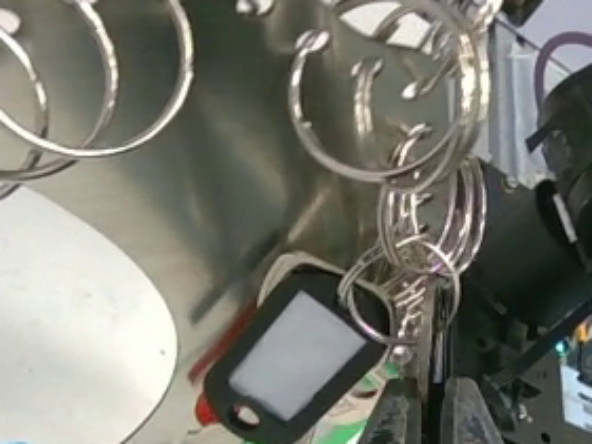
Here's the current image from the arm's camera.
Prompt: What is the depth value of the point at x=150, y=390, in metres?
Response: 0.309 metres

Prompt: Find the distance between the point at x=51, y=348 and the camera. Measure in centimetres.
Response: 30.2 centimetres

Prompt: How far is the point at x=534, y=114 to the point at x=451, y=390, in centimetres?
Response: 50.5 centimetres

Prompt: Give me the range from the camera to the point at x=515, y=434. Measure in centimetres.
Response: 37.0 centimetres

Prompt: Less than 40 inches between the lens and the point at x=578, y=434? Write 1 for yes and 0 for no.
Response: 1

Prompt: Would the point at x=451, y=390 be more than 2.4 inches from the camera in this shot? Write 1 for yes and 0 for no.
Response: 1

